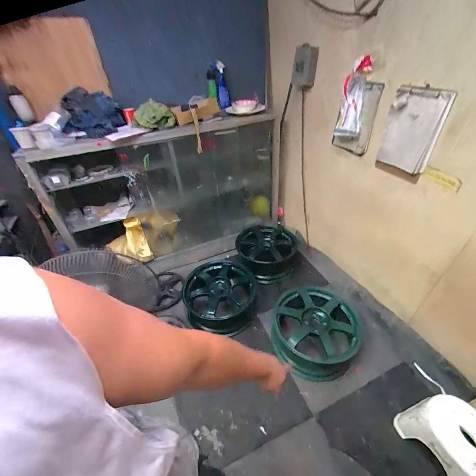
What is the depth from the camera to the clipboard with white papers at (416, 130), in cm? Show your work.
Edge pixels: (429, 86), (396, 168)
Real span across the line of sight: about 39.3 cm
Span in the image = sqrt((429 - 396)^2 + (168 - 86)^2) = 88 px
Focal length: about 240 px
Distance from the camera = focal length * real span / span in the image = 240 * 39.3 / 88 = 107.2 cm
